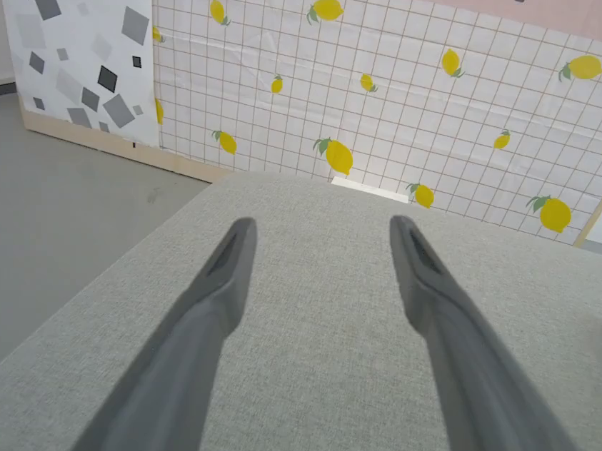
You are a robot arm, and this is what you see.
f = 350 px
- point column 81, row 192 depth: 40.4 inches
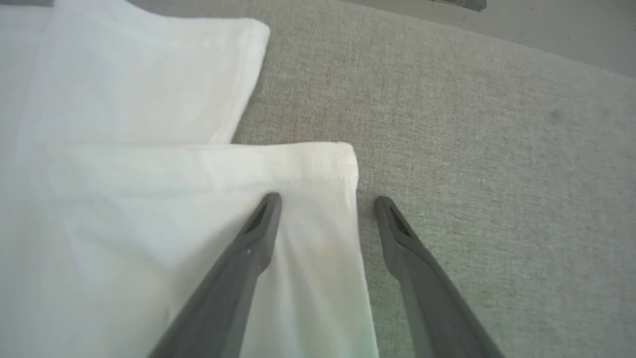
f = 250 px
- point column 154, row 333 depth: 3.3 inches
